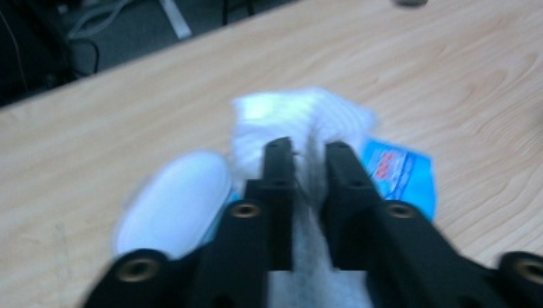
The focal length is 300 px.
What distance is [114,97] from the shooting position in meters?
0.346

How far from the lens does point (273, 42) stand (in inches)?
14.87

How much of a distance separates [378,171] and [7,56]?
1359 mm

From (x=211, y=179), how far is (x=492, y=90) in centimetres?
29.2

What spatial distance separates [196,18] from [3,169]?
4.773ft

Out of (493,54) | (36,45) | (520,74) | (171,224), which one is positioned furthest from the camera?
(36,45)

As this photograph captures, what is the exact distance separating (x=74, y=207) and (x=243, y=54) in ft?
0.791

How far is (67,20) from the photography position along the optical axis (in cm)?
169.2

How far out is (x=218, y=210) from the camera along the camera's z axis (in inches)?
6.58

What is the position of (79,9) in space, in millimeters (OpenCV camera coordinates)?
(-1113, -840, 1753)

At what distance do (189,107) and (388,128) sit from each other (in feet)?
0.671

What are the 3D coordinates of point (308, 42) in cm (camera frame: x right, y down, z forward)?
(4.5, -13.8, 37.0)

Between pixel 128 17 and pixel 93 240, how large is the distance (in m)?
1.735

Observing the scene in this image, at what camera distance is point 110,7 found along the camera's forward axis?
1.718 metres

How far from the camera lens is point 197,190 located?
176 millimetres

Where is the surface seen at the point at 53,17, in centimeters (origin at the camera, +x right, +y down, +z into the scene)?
(-123.0, -77.0, 170.7)

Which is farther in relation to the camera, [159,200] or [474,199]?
[474,199]

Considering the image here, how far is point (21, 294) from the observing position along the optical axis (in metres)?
0.226

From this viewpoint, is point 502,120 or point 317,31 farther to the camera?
point 317,31

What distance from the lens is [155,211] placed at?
6.65 inches

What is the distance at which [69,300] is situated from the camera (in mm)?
219

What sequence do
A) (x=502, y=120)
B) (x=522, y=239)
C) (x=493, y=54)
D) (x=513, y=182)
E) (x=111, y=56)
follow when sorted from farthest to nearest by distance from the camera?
1. (x=111, y=56)
2. (x=493, y=54)
3. (x=502, y=120)
4. (x=513, y=182)
5. (x=522, y=239)

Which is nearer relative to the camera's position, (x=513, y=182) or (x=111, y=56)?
(x=513, y=182)
